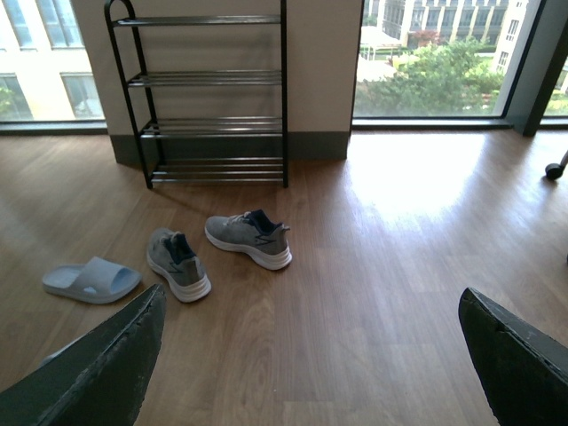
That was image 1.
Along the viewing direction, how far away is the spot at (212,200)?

Roughly 45.4in

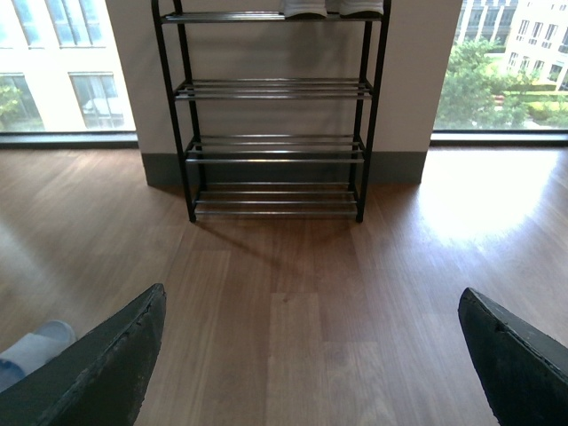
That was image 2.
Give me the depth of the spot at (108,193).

Roughly 47.4in

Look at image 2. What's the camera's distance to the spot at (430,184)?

Roughly 49.1in

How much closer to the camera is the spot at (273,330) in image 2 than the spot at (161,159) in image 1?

25.6in

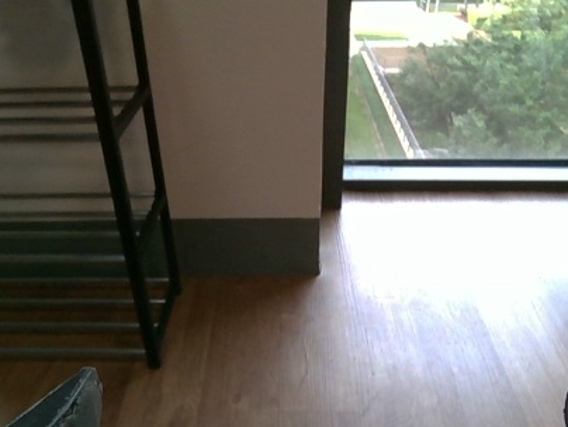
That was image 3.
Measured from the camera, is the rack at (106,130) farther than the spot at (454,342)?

Nope

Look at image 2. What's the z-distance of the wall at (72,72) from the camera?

Roughly 52.9in

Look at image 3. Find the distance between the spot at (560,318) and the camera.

Roughly 36.2in

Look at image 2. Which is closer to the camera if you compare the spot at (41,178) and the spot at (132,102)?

The spot at (132,102)

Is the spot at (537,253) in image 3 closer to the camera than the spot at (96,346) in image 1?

Nope

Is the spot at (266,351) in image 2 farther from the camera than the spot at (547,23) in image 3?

Nope

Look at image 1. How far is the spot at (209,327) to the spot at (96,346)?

Roughly 27.2in

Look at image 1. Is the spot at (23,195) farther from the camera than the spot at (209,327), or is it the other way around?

The spot at (23,195)

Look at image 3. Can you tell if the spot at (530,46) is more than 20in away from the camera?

Yep

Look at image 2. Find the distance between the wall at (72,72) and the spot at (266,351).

Roughly 51.5in

